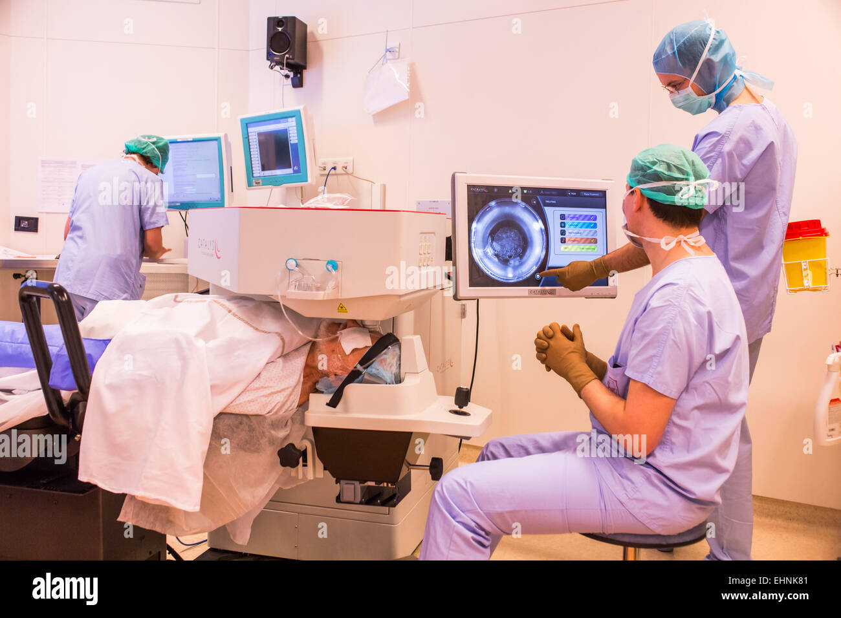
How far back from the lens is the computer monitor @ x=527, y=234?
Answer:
2.49 meters
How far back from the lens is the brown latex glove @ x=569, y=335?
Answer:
2.23 meters
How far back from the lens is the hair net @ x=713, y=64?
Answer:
2.45 meters
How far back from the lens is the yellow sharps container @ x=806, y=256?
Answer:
2.57 meters
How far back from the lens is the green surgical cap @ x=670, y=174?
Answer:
2.07 meters
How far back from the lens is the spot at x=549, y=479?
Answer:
1.99 meters
